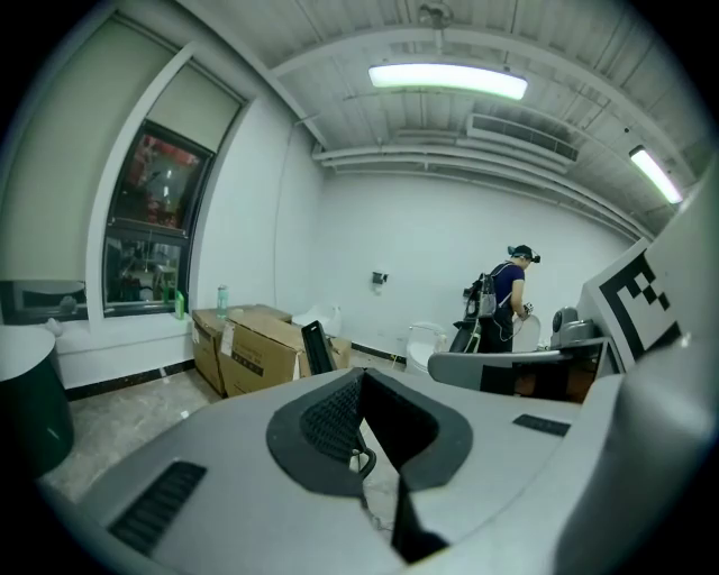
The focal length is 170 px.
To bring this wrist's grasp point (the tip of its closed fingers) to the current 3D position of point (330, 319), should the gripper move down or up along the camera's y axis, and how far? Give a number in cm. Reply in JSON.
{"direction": "down", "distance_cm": 34.1}

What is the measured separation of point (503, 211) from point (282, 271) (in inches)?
109.54

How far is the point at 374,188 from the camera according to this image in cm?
208.3

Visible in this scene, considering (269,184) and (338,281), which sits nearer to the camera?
(269,184)

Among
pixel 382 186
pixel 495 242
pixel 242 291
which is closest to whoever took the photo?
pixel 242 291

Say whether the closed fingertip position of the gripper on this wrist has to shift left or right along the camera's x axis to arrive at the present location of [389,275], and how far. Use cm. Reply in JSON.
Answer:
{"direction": "right", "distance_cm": 31.7}

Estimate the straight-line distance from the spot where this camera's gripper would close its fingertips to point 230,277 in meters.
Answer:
1.67

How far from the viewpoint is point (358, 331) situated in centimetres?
217.3

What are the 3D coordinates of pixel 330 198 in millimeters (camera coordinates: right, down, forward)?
(-456, -1248, 2251)

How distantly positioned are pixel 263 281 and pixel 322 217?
1.22m

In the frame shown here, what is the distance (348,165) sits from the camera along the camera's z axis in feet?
7.12

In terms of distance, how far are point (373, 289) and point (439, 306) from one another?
32.57 inches

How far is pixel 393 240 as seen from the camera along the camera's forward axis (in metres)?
2.03

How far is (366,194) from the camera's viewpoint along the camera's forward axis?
6.921ft

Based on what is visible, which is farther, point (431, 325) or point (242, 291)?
point (431, 325)

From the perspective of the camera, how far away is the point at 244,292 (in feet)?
4.72

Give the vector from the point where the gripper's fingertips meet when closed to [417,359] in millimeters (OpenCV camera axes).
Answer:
(437, 557, 1172)

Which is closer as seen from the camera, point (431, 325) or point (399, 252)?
point (431, 325)

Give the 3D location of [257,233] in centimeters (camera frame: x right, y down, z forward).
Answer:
(-103.0, -51.4, 147.5)

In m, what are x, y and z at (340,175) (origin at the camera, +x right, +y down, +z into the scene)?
(-0.317, -1.599, 2.213)

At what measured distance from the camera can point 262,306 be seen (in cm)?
156.0

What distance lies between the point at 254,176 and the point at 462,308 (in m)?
2.59

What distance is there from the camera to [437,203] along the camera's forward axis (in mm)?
1868

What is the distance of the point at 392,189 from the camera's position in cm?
201.6

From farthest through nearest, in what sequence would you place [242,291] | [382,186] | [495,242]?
[382,186]
[495,242]
[242,291]

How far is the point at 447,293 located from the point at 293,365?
1.79 meters

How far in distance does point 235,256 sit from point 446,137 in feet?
8.13
